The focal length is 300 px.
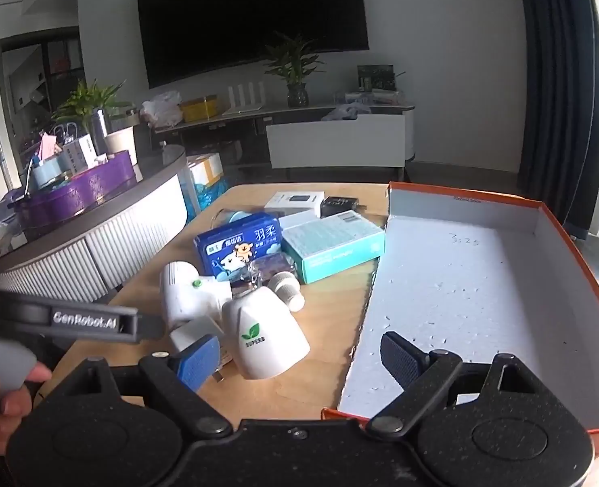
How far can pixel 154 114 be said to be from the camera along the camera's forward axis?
135.1cm

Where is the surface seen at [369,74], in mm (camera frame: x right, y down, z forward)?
(339, -826, 1275)

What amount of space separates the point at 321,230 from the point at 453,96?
140.8 centimetres

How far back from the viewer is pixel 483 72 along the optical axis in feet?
3.638

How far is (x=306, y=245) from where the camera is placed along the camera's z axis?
0.946ft

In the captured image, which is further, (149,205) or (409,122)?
(409,122)

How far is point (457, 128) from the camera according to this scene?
4.380 ft

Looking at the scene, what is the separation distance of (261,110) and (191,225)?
114.1cm

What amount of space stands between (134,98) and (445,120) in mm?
1902

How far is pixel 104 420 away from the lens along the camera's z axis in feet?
0.155

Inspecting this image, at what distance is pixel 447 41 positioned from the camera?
1094 millimetres

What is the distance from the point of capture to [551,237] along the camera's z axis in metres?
0.251

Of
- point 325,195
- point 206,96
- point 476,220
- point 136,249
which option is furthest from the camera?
point 206,96

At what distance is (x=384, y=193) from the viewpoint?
0.448m

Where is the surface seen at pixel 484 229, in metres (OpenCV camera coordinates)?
(0.230, -0.021, 0.324)

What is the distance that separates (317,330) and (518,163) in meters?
1.674

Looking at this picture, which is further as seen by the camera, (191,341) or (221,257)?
(221,257)

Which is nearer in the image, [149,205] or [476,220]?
[476,220]

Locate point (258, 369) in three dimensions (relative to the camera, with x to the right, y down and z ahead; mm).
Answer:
(-26, 78, 174)

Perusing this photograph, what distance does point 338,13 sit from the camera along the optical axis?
3.726 feet

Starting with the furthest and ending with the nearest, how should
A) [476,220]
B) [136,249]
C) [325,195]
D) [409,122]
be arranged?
[409,122]
[136,249]
[325,195]
[476,220]

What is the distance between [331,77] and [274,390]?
1523 millimetres

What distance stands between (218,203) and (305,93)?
3.408 feet
